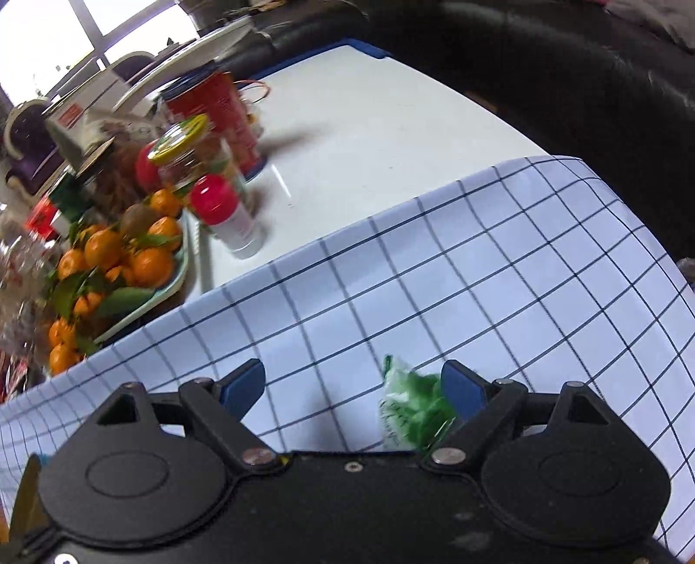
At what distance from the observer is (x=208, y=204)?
25.0 centimetres

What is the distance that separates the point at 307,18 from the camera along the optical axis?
0.629m

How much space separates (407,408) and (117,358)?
250 millimetres

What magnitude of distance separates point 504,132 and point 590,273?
0.665 ft

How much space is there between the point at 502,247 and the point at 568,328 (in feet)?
0.273

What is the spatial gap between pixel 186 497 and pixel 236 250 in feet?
0.911

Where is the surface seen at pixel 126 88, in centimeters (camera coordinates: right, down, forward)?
(-48.0, -41.2, 45.5)

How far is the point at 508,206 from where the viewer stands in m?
0.251

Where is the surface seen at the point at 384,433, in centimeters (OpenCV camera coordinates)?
(1.8, 9.5, 19.1)

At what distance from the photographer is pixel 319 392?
217 millimetres

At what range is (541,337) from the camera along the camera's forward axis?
196 millimetres

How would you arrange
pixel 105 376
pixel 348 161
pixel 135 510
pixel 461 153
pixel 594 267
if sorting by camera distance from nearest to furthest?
pixel 135 510
pixel 594 267
pixel 105 376
pixel 461 153
pixel 348 161

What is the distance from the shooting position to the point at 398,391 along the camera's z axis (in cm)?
18.0

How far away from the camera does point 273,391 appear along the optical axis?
225 mm

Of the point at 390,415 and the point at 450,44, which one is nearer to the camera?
the point at 390,415

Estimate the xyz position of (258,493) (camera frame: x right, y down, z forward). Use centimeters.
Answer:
(-1.7, 3.6, 4.6)

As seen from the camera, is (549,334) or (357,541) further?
(549,334)

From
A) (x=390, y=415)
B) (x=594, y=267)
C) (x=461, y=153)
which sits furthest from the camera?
(x=461, y=153)

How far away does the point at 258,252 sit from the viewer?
1.001 ft

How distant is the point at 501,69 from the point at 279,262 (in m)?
0.644

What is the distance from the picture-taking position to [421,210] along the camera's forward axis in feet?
0.823

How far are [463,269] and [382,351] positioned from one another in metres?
0.088
